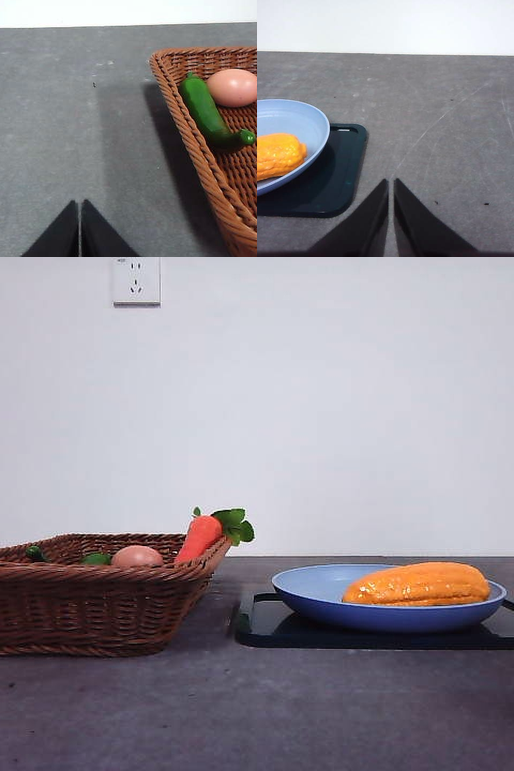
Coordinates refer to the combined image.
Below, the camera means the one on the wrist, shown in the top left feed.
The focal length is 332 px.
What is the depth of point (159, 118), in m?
0.390
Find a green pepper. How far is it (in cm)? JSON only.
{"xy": [210, 113], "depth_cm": 32.6}
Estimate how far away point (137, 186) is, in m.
0.297
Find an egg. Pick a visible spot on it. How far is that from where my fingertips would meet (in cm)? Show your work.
Where the fingertips would meet: at (82, 209), depth ≈ 12.3 cm
Egg: at (234, 88), depth ≈ 36.2 cm
Ahead = object depth − fingertip depth = 36.2 − 12.3 = 23.9 cm
Right of the fingertips ≈ 16.6 cm
Down from the fingertips ≈ -7.4 cm
Straight-line distance = √(ahead² + right² + down²) = √(23.9² + 16.6² + (-7.4)²) = 30.0 cm
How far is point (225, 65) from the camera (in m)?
0.406
